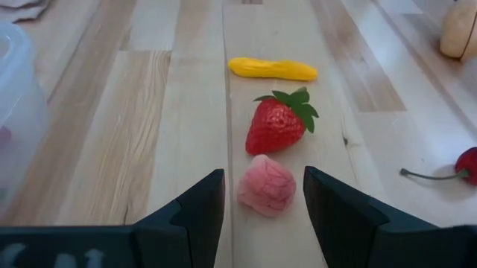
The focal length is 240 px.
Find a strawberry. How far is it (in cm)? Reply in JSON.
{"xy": [282, 120], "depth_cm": 13.0}
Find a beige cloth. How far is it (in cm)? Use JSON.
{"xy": [19, 13], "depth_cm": 21.7}
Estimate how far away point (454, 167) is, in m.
0.149
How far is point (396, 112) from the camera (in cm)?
17.4
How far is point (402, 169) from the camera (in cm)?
14.7
